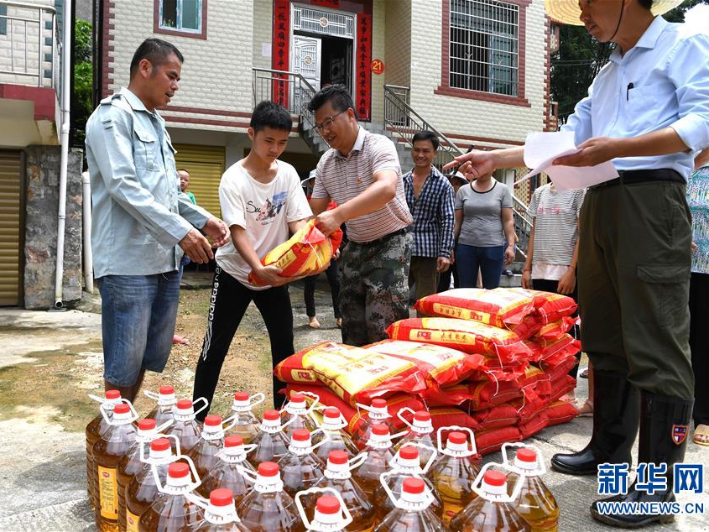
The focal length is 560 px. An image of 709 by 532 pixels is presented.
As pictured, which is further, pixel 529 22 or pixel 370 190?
pixel 529 22

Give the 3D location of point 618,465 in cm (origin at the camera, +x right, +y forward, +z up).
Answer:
(110, 233, -83)

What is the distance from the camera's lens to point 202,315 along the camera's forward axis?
7.76 meters

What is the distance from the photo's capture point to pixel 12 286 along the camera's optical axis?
322 inches

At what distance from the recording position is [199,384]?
3.01 meters

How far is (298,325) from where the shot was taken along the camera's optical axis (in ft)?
23.0

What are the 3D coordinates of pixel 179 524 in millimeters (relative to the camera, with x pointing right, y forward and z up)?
(-445, 1424, -657)

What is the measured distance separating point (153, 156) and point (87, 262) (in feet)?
22.8

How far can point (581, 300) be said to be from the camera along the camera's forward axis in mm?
2614

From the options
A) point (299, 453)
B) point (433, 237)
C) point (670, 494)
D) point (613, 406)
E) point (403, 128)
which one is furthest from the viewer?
point (403, 128)

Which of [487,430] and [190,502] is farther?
[487,430]

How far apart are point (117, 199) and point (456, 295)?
1994 millimetres

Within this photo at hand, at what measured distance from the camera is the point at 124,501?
1763 millimetres

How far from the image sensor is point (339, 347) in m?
2.80

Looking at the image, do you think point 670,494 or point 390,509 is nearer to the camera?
point 390,509

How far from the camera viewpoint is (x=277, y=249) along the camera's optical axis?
292cm

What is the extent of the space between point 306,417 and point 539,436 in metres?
1.73

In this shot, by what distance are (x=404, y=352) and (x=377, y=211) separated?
87 centimetres

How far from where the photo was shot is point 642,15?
2302 millimetres

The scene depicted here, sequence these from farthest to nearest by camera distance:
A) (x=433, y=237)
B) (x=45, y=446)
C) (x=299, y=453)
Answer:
(x=433, y=237) → (x=45, y=446) → (x=299, y=453)

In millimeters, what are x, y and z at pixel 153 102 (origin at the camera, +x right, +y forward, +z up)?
(-982, 2732, 796)

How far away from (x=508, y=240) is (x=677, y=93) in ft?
11.2

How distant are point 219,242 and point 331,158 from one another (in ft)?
3.48
